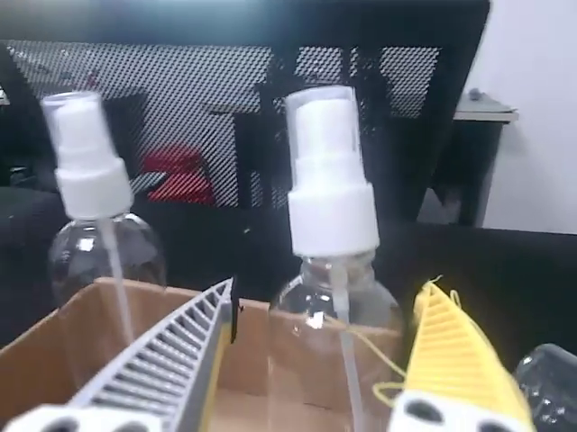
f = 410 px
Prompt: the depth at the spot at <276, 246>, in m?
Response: 0.402

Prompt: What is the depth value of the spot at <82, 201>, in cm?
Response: 14.3

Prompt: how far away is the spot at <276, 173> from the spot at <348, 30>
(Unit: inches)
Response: 6.1

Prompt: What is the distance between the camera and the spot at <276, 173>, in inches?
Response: 16.3

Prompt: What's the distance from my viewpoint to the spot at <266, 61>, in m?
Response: 0.330

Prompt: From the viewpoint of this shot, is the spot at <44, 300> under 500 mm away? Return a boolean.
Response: true

